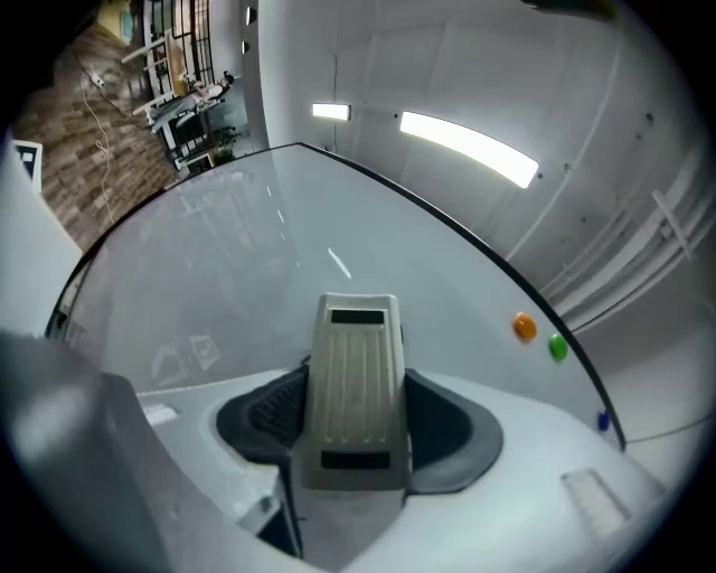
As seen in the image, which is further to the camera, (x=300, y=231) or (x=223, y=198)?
(x=223, y=198)

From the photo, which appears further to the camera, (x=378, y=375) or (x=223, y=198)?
(x=223, y=198)

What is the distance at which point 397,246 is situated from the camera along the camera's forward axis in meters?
0.20

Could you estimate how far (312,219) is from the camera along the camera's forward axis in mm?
220

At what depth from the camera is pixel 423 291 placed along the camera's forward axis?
0.524 feet

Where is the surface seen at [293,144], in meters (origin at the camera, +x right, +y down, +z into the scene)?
(-0.258, -0.554, 0.534)

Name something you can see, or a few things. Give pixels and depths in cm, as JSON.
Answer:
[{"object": "eraser", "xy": [359, 385], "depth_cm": 7.9}]

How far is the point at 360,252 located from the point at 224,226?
0.21 meters

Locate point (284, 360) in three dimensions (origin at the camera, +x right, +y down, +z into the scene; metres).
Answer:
(-0.055, 0.057, 0.115)

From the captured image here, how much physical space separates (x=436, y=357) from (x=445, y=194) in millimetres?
2452

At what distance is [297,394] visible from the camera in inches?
2.89

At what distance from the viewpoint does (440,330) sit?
136 mm

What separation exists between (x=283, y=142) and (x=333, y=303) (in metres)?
4.86

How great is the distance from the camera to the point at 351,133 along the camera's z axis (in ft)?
8.94

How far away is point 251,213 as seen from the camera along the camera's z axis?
0.756ft

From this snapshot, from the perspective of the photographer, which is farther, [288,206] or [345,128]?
[345,128]

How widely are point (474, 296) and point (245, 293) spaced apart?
0.766 feet

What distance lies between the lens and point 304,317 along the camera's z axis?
0.450ft
